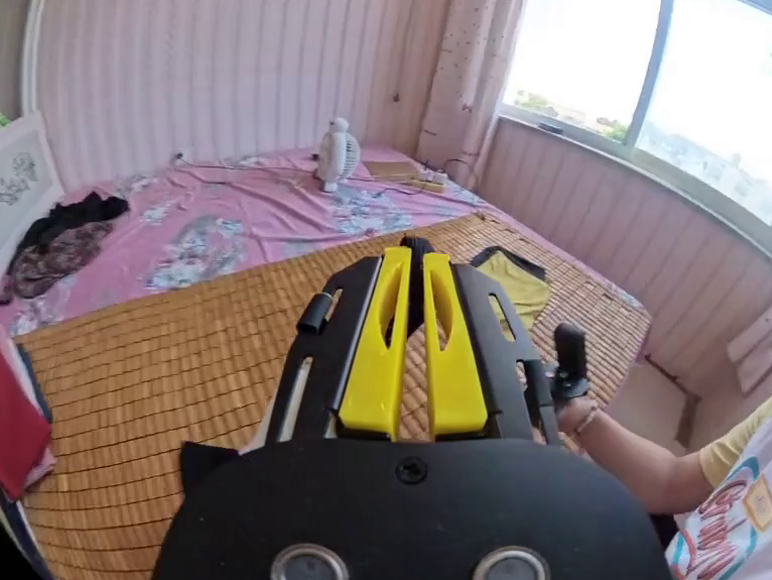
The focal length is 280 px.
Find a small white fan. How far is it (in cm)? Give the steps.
Position in the image: (337, 152)
Endpoints: (319, 150), (358, 163)
Apparent size = √((358 - 319)² + (163 - 150)²) = 41 px
Physical size ≈ 22.4 cm
Distance from the camera = focal length · physical size / apparent size = 280 · 22.4 / 41 = 153.0 cm
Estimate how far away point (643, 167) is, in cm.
150.7
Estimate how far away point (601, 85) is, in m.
1.639
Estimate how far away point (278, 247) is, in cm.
101.5
